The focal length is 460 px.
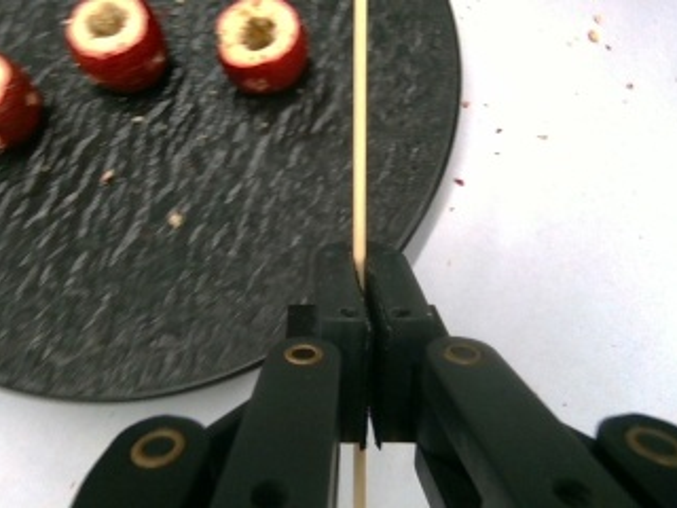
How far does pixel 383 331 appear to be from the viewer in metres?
0.078

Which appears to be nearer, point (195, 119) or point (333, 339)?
point (333, 339)

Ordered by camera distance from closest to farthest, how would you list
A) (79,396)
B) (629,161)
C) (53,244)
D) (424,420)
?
(424,420), (79,396), (53,244), (629,161)

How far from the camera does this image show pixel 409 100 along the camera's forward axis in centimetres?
14.6

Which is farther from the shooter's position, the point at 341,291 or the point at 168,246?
the point at 168,246

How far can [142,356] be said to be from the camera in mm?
125

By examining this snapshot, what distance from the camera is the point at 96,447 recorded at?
13.8 cm

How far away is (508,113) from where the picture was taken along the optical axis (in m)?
0.167

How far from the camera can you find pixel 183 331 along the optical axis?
0.129 m

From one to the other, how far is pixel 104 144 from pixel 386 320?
4.91 inches

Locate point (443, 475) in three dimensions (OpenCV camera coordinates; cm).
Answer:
(1.6, 3.3, 7.0)

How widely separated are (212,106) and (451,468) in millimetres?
134

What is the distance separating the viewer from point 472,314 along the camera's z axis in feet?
0.491

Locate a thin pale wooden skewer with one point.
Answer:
(360, 128)

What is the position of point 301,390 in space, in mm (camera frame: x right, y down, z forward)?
(-5, 19, 63)

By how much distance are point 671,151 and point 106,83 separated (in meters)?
0.193

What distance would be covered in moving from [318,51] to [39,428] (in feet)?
0.506

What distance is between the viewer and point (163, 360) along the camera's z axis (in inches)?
4.90

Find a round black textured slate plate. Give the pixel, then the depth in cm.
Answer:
(178, 276), 13.8 cm
